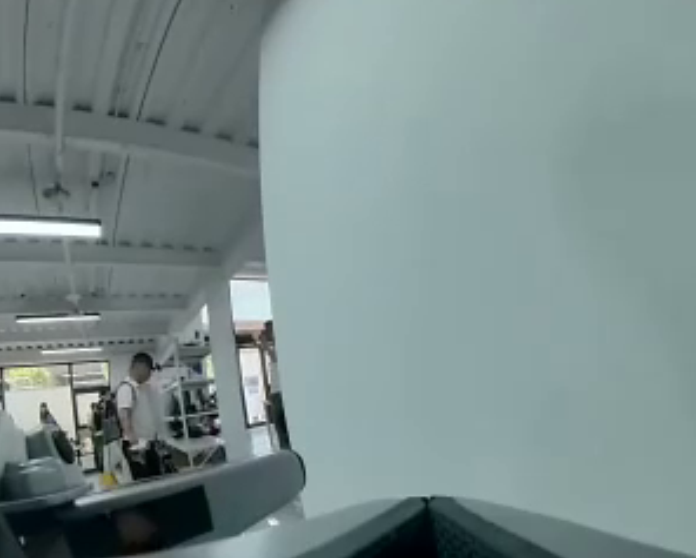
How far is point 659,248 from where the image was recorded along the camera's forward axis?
310 mm

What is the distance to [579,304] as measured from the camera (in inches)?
15.25

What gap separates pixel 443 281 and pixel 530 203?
0.627 feet

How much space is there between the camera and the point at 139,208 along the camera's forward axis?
333.7 cm

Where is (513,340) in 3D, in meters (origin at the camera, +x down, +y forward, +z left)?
(0.086, 0.461, -0.234)

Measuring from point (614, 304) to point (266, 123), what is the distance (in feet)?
3.92

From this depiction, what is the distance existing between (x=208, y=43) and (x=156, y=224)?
2.31 metres

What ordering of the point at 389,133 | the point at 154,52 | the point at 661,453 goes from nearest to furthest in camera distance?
the point at 661,453 → the point at 389,133 → the point at 154,52

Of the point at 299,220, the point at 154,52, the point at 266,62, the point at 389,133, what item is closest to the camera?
the point at 389,133

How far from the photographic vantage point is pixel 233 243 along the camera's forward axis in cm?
440.4

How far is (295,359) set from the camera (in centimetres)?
94.6

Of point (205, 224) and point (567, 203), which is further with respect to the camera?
point (205, 224)

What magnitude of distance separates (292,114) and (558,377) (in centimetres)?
102.7

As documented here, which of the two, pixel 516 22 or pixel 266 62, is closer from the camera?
pixel 516 22

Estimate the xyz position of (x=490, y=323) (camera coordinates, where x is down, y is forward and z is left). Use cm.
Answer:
(6.6, 49.5, -21.0)

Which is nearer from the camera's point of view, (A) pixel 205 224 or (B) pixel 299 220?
(B) pixel 299 220

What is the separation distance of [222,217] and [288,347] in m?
3.18

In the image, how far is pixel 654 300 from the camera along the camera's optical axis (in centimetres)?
31.1

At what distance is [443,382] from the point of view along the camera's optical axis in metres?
0.56

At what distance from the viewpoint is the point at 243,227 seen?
13.492 feet

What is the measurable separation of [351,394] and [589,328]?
515mm

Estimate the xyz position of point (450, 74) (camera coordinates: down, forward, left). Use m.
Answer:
(-0.377, 0.587, -0.169)

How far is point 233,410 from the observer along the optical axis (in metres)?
4.47
